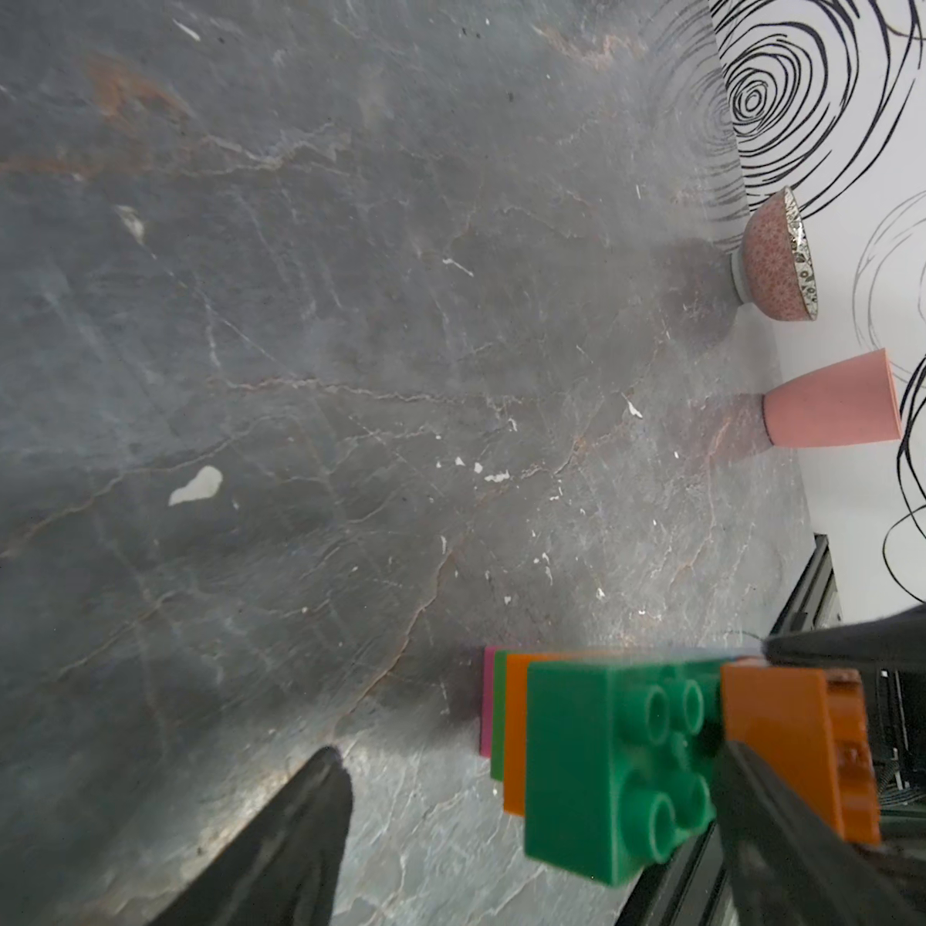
In the wrist camera's image, what's the vertical gap between the orange brick at pixel (798, 736) and the gripper's pointing direction?

0.2 centimetres up

What left-right shift would put the TCP in line with the orange brick at pixel (798, 736)?
(A) 5.1 centimetres to the right (B) 5.1 centimetres to the left

A

fingers to the green brick at pixel (596, 762) how far

1.3 centimetres

Give me the range from the camera to the orange brick at pixel (798, 736).
(A) 9.7 centimetres (B) 2.9 centimetres (C) 5.3 centimetres (D) 1.6 centimetres

A

